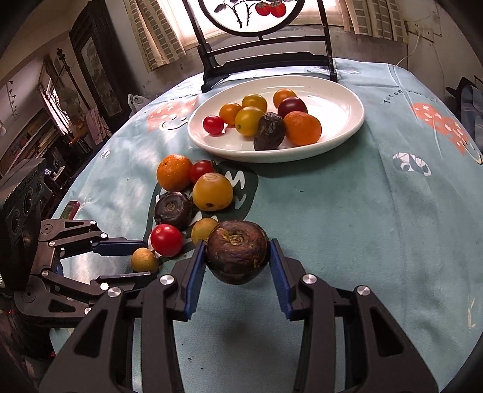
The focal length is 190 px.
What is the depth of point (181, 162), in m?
0.20
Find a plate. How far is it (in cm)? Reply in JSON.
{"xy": [347, 133], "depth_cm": 15.3}
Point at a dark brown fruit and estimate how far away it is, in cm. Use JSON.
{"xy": [238, 251], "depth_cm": 10.5}
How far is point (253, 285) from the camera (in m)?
0.13
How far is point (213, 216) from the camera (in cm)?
18.1
